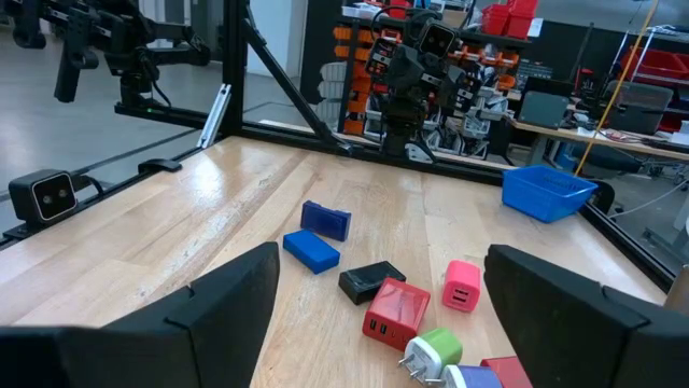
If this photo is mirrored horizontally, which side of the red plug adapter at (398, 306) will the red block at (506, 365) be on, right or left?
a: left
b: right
a
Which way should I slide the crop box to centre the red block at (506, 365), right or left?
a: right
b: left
a
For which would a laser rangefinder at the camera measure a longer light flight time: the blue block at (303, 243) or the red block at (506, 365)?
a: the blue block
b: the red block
a
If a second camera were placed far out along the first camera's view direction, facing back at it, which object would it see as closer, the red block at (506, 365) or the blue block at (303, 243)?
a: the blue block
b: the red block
a
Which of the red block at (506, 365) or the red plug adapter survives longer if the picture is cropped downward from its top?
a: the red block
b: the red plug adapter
a
